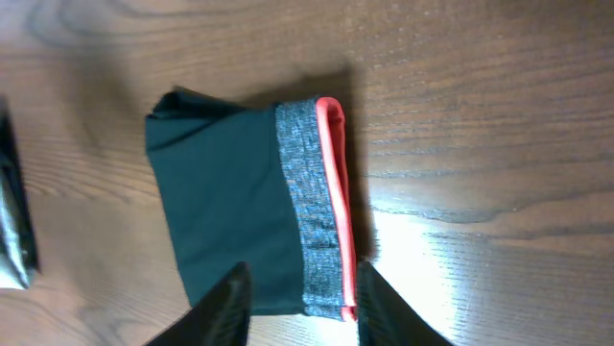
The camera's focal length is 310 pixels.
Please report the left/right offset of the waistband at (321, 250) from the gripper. 0.5 in to the right
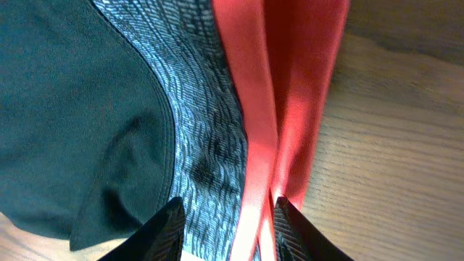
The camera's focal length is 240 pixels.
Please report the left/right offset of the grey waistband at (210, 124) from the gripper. 0.4 in to the left
